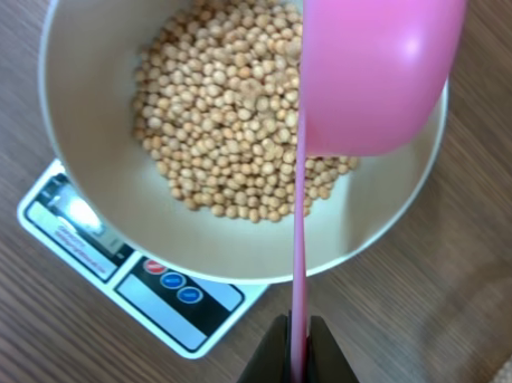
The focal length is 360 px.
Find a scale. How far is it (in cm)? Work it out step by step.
Pixel: (187, 307)
Endpoints: (22, 200), (231, 325)
Size in the image = sqrt((231 - 22)^2 + (325 - 200)^2) = 244 px
Actual size: about 15.4 cm
Distance = focal length * actual size / size in the image = 360 * 15.4 / 244 = 22.7 cm
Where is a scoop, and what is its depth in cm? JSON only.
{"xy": [378, 44], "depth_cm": 9.6}
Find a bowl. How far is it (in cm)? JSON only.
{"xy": [225, 250], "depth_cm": 17.8}
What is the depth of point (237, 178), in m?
0.20
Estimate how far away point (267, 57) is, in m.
0.20
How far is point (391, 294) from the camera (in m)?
0.27
